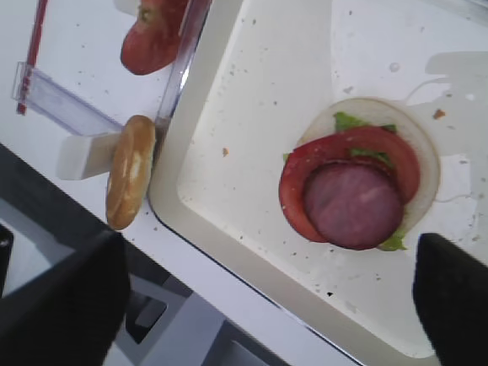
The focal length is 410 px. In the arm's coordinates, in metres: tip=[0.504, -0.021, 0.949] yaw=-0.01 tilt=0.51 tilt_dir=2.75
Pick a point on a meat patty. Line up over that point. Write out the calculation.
Meat patty: at (352, 205)
Going straight down, the gripper lands at: (380, 164)
Error right in the image ≈ -0.013 m
Error up in the image ≈ -0.025 m
Image right, in the arm's axes = (cos(yaw), sin(yaw)) = (cos(-0.01), sin(-0.01)) = (1.000, -0.010)
Image up, in the arm's axes = (-sin(yaw), cos(yaw)) = (0.010, 1.000)
Move = error right * image right + error up * image up = -0.013 * (1.000, -0.010) + (-0.025) * (0.010, 1.000) = (-0.013, -0.025) m
New position = tip + move = (0.504, -0.021) + (-0.013, -0.025) = (0.491, -0.046) m
Length of the move = sqrt((-0.013)^2 + (-0.025)^2) = 0.028 m
Lined up before moving (within 0.02 m)? 0.028 >= 0.02, so no
